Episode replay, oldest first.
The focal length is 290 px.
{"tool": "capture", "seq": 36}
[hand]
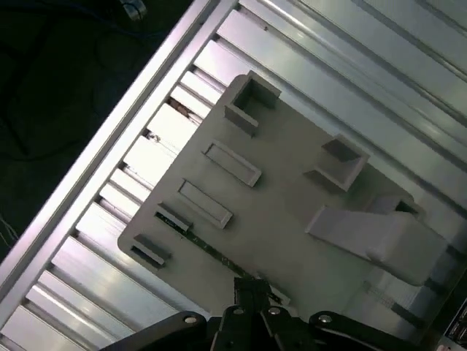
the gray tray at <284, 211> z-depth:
278 millimeters
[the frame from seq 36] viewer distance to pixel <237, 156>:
268 millimeters
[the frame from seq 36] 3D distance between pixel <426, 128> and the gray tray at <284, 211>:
172 millimeters
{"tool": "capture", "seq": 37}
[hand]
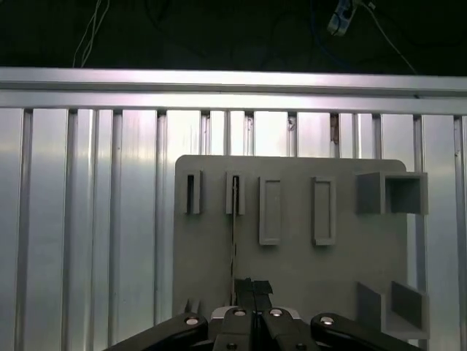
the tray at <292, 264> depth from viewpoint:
252 millimeters
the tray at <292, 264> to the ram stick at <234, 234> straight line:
58 millimeters
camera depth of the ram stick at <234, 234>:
247 millimeters
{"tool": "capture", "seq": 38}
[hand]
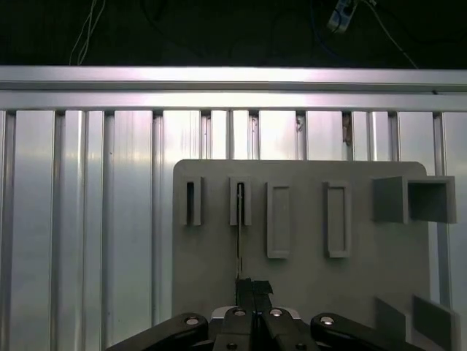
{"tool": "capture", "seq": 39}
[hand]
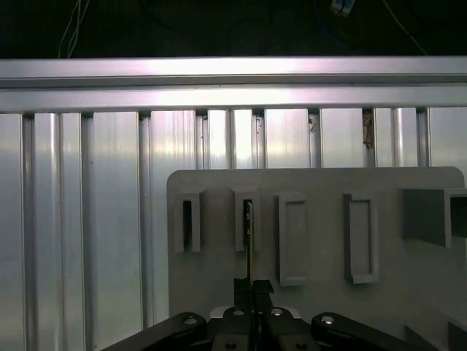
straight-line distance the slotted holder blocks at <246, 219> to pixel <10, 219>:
162 millimeters
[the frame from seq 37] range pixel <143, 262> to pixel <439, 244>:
271 millimeters
